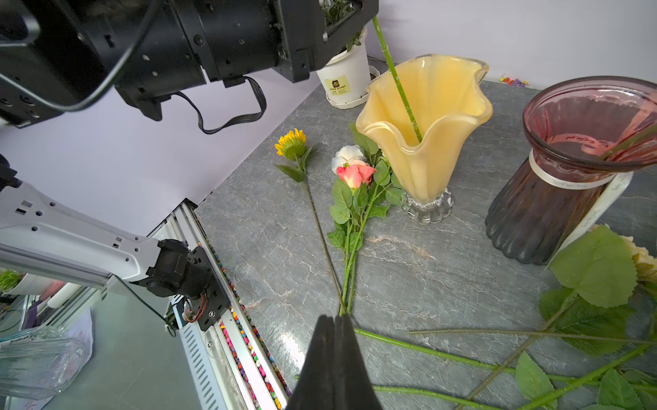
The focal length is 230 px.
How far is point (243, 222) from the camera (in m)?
0.581
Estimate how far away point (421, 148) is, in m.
0.244
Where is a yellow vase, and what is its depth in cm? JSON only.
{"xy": [450, 104], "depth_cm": 27.6}
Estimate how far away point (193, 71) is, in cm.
13.6
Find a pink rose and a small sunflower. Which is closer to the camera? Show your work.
Pink rose: at (354, 174), depth ≈ 45.0 cm
Small sunflower: at (291, 146), depth ≈ 58.5 cm
Compare the depths: 45.0 < 58.5
Closer to the camera: pink rose
